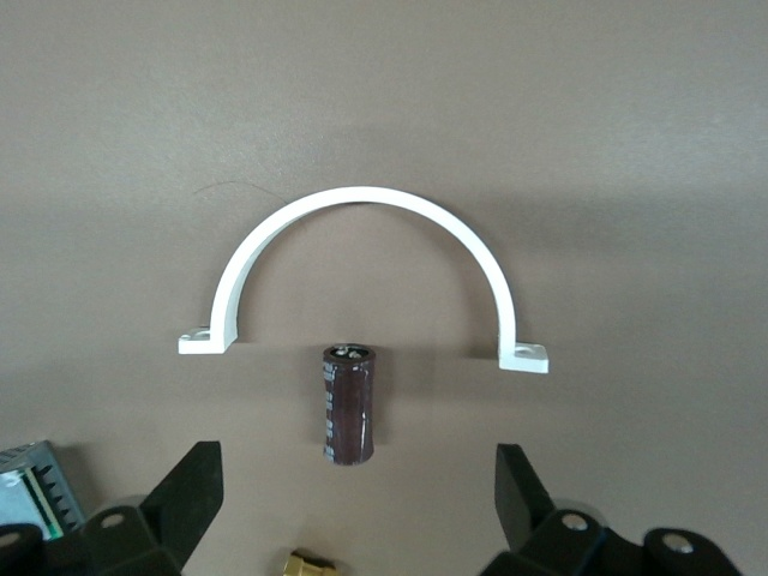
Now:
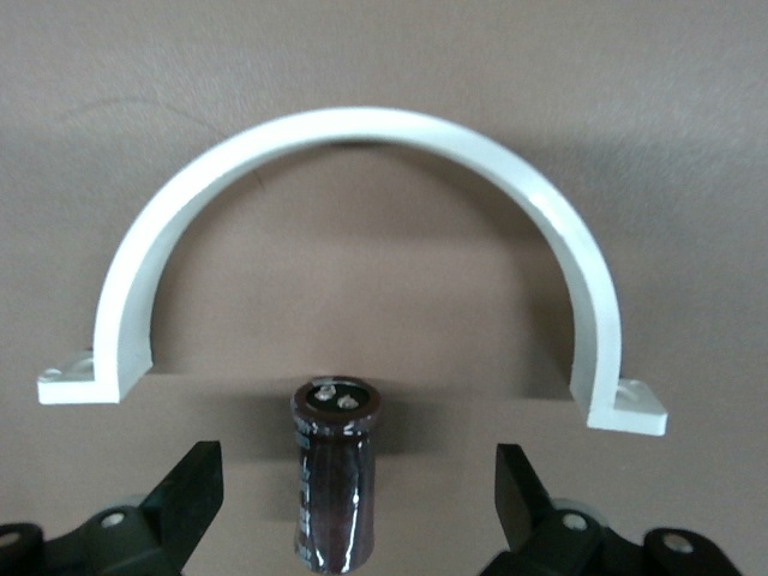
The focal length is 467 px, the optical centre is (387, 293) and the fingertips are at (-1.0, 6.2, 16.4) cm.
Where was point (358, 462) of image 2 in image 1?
[362, 390]
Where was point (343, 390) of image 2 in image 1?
[353, 349]
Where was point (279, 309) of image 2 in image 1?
[314, 301]
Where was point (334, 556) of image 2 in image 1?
[348, 450]
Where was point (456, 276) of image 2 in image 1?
[420, 280]
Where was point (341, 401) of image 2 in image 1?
[351, 354]
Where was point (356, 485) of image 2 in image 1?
[361, 406]
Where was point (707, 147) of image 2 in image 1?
[569, 199]
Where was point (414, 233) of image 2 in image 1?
[394, 254]
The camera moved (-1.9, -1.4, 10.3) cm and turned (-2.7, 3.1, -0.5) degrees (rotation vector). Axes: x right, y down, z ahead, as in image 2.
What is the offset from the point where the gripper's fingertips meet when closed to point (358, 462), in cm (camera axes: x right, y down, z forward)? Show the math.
In image 1: (362, 390)
Lens distortion: small
With the camera's turn undone = (362, 390) rotated by (2.7, -3.1, 0.5) degrees = (336, 367)
Disparity in y = 367 − 462 = -95 px
Pixels from centre = 367 − 293 = 74 px
Depth = (focal length × move down − pixels from centre × move ahead) ÷ disparity = (467 × (-1.4) − 74 × 10.3) ÷ (-95) = (-653.8 − 762.2) ÷ (-95) = -1416 ÷ (-95) = 14.9 cm
Right of the camera = (x − centre x) × depth ÷ focal length = (358 − 387) × 14.9 ÷ 467 = -0.9 cm
Down from the camera = (y − centre y) × depth ÷ focal length = (462 − 293) × 14.9 ÷ 467 = 5.4 cm
Offset = (right, down, depth) − fingertips = (-0.9, 5.4, 14.9) − (-1.0, 6.2, 16.4) = (0.1, -0.8, -1.5) cm
Is that point where the fingertips would close? yes
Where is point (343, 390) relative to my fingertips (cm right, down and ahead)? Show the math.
In image 1: (353, 349)
Lens distortion: small
With the camera's turn undone = (353, 349) rotated by (2.7, -3.1, 0.5) degrees = (327, 327)
Disparity in y = 327 − 390 = -63 px
Pixels from centre = 327 − 293 = 34 px
Depth = (focal length × move down − pixels from centre × move ahead) ÷ disparity = (467 × (-1.4) − 34 × 10.3) ÷ (-63) = (-653.8 − 350.2) ÷ (-63) = -1004 ÷ (-63) = 15.9 cm
Right of the camera = (x − centre x) × depth ÷ focal length = (343 − 387) × 15.9 ÷ 467 = -1.5 cm
Down from the camera = (y − centre y) × depth ÷ focal length = (390 − 293) × 15.9 ÷ 467 = 3.3 cm
Offset = (right, down, depth) − fingertips = (-1.5, 3.3, 15.9) − (-1.0, 6.2, 16.4) = (-0.5, -2.9, -0.5) cm
Is that point where the fingertips would close? no
